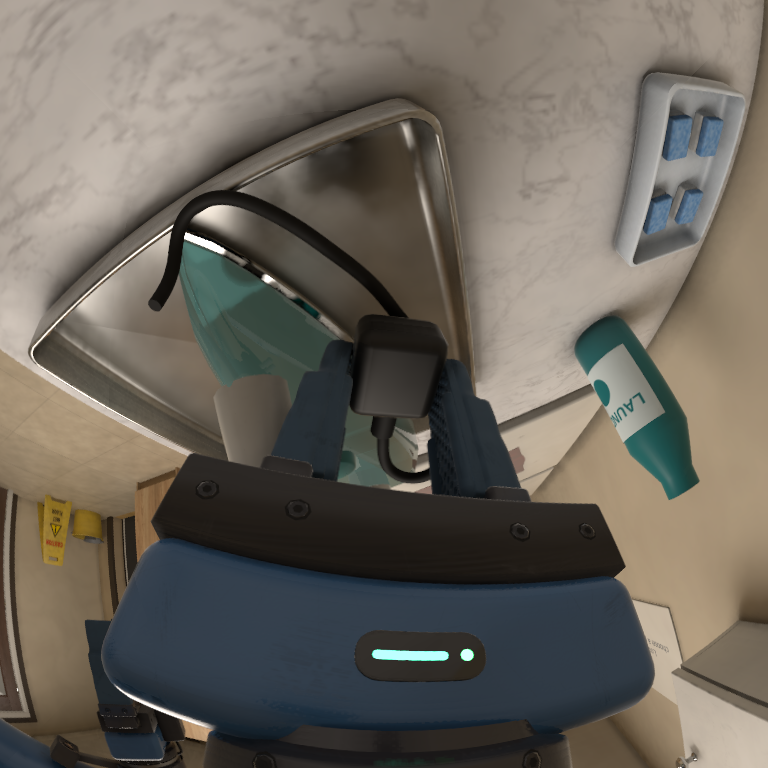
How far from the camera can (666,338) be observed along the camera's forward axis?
394 millimetres

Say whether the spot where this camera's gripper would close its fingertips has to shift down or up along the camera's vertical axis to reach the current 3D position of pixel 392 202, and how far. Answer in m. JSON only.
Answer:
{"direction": "up", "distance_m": 0.091}

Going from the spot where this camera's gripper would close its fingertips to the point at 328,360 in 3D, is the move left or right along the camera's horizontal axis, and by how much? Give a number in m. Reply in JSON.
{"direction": "left", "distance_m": 0.024}

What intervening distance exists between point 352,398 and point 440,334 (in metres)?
0.043

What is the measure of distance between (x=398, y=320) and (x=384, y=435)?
53 millimetres

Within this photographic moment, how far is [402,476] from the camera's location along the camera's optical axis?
0.568 ft

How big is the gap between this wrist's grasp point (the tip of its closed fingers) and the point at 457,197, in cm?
11.1

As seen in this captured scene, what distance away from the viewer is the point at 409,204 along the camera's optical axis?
0.551ft

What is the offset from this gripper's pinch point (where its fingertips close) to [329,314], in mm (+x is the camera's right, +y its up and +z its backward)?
(-39, 42, -68)

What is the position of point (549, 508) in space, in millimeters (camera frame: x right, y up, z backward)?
(37, -28, -68)

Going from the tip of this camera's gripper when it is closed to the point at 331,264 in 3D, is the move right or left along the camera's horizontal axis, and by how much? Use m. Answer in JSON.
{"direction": "left", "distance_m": 0.033}

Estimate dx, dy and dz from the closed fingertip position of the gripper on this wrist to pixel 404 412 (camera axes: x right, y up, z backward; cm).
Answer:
(0.5, -1.5, 0.9)

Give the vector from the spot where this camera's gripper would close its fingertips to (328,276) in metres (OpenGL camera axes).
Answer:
(-0.036, 0.060, -0.042)

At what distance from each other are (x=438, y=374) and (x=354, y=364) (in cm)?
3.3

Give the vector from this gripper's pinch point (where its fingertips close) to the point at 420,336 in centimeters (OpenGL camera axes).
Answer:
(1.0, 1.5, 2.4)

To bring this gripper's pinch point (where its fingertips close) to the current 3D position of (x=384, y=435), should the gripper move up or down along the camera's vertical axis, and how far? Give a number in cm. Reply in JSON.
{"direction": "down", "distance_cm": 2.6}

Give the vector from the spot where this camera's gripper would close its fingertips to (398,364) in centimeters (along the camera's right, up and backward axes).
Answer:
(0.2, 0.4, 2.3)

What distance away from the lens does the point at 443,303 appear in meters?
0.243

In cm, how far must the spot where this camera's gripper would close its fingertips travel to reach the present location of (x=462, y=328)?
11.2

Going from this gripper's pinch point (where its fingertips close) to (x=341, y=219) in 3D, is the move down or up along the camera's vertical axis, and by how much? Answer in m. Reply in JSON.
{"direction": "up", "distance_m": 0.082}
